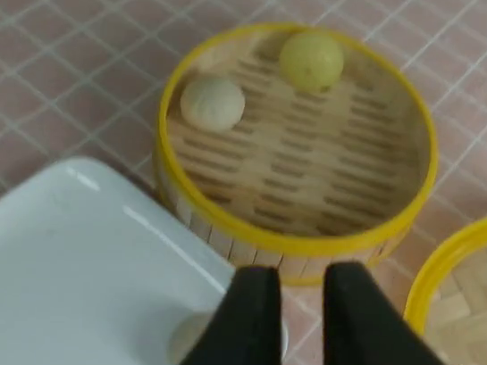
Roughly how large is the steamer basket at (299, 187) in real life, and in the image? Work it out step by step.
Real size ≈ 22.1 cm
Edge pixels: (174, 71), (407, 227)
Apparent size = √((407 − 174)² + (227 − 71)²) = 280 px
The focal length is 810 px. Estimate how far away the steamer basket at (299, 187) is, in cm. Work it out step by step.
Depth = focal length × real size ÷ apparent size = 810 × 22.1 ÷ 280 = 63.9 cm
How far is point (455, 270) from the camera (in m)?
0.622
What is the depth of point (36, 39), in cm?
72.9
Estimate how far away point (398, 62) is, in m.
0.774
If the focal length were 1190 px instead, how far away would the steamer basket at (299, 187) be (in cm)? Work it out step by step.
Depth = focal length × real size ÷ apparent size = 1190 × 22.1 ÷ 280 = 93.9 cm
